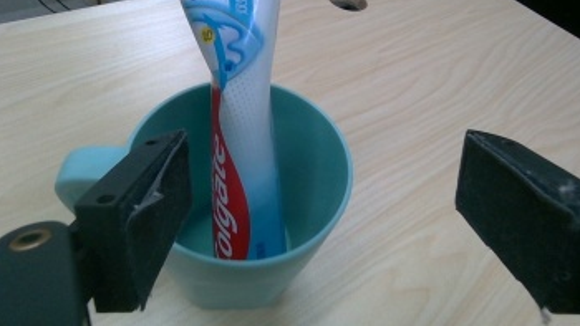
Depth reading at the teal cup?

6.7 inches

